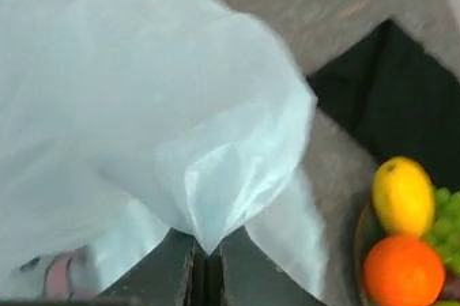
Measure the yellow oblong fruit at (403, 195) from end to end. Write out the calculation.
Actual span ≈ 7.7 cm
Edges: (403, 158), (403, 233)
Span in pixels = 233 - 158 = 75 px
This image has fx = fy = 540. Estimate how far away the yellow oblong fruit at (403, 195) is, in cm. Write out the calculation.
Distance from the camera = focal length × actual span / span in pixels = 540 × 7.7 / 75 = 55.4 cm
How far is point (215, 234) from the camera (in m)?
0.114
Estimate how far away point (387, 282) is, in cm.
50.4
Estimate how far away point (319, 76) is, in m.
0.609
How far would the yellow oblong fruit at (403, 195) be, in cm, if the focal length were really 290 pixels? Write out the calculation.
Distance from the camera = focal length × actual span / span in pixels = 290 × 7.7 / 75 = 29.8 cm
